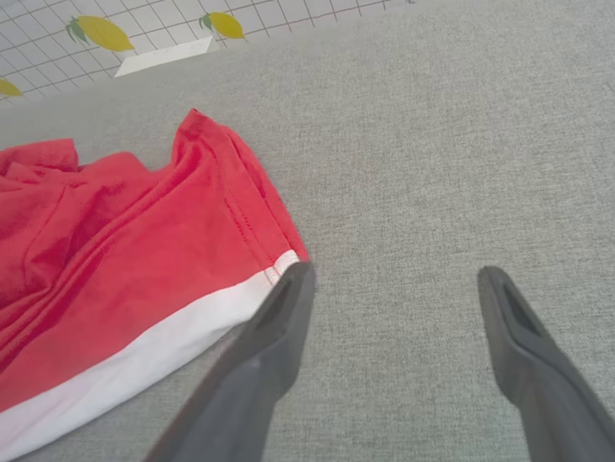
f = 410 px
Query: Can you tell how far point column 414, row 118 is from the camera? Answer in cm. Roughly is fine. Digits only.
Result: 24
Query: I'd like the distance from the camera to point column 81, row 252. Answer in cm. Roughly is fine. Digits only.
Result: 23
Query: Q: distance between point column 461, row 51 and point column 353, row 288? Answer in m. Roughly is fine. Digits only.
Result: 0.18
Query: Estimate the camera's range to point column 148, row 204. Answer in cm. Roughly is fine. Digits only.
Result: 25
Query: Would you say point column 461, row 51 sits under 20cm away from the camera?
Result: No.
